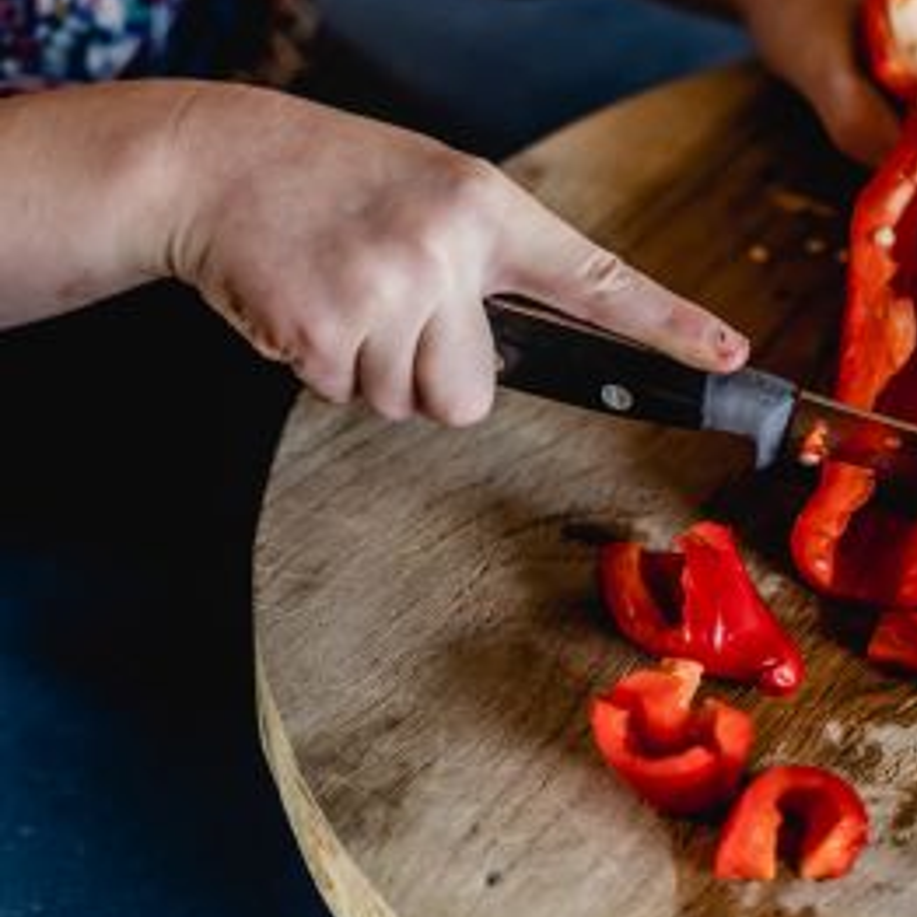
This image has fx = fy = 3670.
* **camera depth of the black knife handle near [635, 379]:** 33.5 inches
